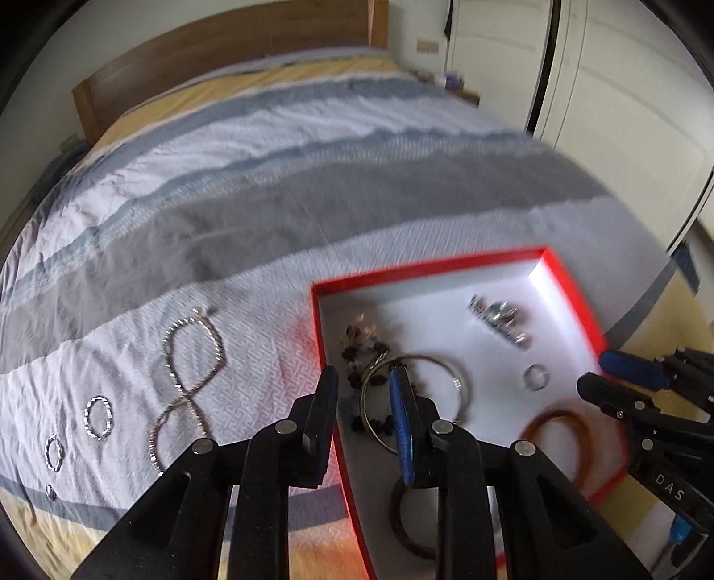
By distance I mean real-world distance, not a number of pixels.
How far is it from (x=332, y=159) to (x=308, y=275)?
0.216 metres

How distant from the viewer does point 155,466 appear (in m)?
0.126

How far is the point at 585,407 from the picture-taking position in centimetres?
15.7

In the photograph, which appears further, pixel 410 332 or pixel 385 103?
pixel 385 103

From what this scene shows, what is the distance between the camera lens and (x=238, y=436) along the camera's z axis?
150 millimetres

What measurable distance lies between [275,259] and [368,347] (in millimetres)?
115

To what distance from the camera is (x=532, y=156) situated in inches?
15.92

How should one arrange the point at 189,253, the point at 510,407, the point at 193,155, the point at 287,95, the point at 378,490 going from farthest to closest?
the point at 287,95, the point at 193,155, the point at 189,253, the point at 510,407, the point at 378,490

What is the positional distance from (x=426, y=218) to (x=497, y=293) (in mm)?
104

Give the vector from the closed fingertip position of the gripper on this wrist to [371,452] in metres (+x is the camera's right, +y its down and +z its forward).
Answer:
(0.005, 0.056, 0.021)

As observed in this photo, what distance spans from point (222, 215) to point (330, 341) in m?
0.204

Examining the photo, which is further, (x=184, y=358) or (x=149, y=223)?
(x=149, y=223)

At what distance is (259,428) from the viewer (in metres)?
0.155

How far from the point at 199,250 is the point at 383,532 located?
28.3 cm

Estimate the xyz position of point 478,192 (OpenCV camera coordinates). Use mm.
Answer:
(143, -139, 301)

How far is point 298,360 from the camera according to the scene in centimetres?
18.4

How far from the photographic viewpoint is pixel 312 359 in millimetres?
185

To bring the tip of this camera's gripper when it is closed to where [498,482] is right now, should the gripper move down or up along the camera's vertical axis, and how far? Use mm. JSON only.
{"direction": "down", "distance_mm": 18}

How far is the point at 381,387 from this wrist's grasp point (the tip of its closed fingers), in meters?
0.051

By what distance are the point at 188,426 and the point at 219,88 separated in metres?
1.207

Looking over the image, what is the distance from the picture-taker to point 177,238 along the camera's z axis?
0.249 metres

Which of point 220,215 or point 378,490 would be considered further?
point 220,215

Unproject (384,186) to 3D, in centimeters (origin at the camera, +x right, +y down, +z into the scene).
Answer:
(2.5, -13.7, 30.0)

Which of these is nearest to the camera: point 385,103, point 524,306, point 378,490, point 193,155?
point 378,490

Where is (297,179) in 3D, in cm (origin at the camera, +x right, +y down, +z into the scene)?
(-8.2, -15.7, 31.4)

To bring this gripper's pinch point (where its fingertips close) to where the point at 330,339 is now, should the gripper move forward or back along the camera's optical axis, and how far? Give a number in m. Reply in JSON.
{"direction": "forward", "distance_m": 0.056}

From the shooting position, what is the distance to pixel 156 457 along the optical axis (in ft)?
0.427
